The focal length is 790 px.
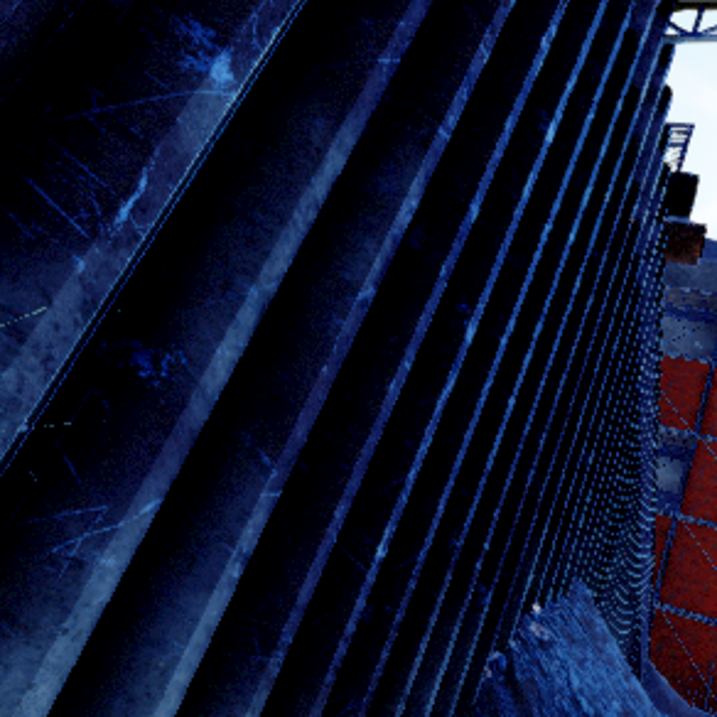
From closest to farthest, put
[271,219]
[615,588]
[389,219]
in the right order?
[271,219] → [389,219] → [615,588]

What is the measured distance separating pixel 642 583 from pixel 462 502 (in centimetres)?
1321

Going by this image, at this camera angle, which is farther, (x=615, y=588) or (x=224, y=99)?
(x=615, y=588)

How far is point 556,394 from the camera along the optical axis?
5.59m

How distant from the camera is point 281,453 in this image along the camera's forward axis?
235 cm

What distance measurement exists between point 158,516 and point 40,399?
0.69m

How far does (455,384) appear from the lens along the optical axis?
3.96 metres

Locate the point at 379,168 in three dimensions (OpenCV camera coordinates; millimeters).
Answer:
(67, -664, 2773)

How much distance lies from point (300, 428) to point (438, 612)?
6.74 ft

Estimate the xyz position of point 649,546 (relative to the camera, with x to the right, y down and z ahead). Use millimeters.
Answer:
(5698, 3720, 15682)

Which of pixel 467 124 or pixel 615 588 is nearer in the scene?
pixel 467 124

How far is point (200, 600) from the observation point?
2138mm

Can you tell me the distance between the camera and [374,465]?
3.25 m

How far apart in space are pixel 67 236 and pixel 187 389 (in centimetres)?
52

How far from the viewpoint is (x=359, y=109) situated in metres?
2.39

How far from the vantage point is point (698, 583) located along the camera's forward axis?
106 ft

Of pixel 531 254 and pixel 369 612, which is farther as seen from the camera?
pixel 531 254

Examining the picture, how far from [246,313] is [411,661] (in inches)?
97.6

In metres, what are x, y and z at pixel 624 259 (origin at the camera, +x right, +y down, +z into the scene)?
(2.39, -0.89, 7.23)

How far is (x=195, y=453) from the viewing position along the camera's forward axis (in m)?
2.21

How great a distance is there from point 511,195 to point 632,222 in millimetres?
3427

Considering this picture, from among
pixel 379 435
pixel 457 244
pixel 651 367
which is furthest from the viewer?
pixel 651 367

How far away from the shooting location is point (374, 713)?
3.71 metres
